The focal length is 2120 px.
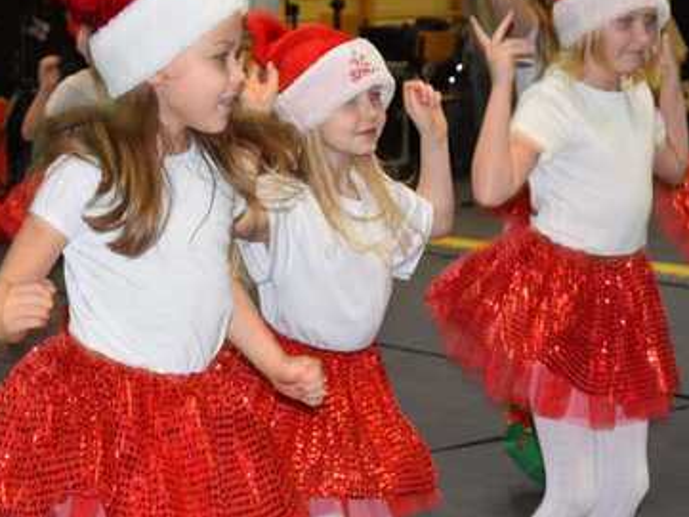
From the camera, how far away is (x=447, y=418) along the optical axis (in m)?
6.78

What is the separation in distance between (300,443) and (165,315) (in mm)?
481

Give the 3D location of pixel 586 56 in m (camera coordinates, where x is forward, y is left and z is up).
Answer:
(4.79, -0.55, 0.46)

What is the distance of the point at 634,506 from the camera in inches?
174

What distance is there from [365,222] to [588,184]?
82cm

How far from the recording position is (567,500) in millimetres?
4408

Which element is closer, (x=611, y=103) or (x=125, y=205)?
(x=125, y=205)

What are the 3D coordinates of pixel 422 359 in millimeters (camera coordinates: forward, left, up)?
(7705, -285, -368)

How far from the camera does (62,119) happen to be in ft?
12.0

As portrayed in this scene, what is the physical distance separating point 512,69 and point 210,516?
1.22 meters

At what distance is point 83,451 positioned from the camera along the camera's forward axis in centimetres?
355

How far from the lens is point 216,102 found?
11.8 feet

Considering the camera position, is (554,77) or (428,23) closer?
(554,77)

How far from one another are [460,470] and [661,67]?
1.66m

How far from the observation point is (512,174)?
4.48 metres

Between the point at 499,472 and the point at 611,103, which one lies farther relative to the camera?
the point at 499,472

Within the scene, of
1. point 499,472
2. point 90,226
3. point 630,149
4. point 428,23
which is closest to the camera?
point 90,226

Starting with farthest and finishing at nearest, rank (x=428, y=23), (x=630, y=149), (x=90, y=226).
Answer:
(x=428, y=23) > (x=630, y=149) > (x=90, y=226)

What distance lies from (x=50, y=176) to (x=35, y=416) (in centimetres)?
40

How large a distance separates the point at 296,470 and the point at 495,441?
263 cm

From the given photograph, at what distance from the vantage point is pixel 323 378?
142 inches

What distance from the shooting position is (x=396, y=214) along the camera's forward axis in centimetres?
405

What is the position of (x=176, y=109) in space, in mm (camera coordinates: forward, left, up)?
(3664, 289, 257)
